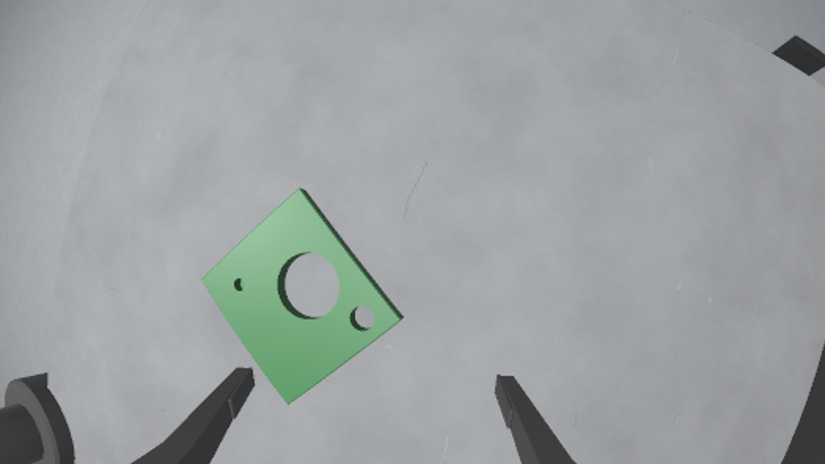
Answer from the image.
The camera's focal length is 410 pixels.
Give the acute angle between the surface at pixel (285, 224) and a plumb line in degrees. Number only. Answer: 90
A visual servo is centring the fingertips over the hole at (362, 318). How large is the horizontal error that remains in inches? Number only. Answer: 0.9
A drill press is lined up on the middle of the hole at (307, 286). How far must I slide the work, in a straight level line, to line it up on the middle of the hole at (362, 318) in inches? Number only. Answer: 1.2
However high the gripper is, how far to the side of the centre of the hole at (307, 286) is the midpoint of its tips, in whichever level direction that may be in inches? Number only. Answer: 2.0
